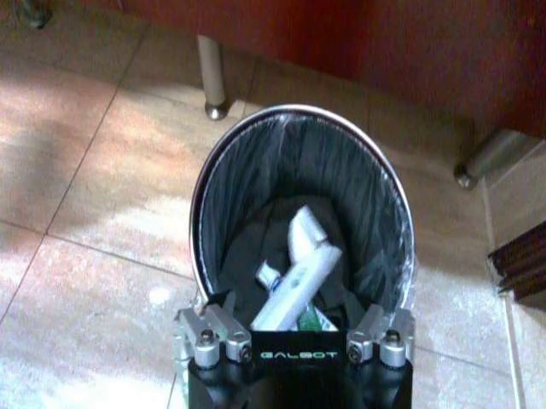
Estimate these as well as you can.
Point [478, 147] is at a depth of 24 inches.
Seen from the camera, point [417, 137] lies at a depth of 27 inches.
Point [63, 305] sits 19 inches from the camera.
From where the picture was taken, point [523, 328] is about 21 inches away.
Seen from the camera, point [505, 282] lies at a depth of 22 inches.
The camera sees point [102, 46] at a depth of 28 inches.
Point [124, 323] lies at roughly 19 inches from the camera.
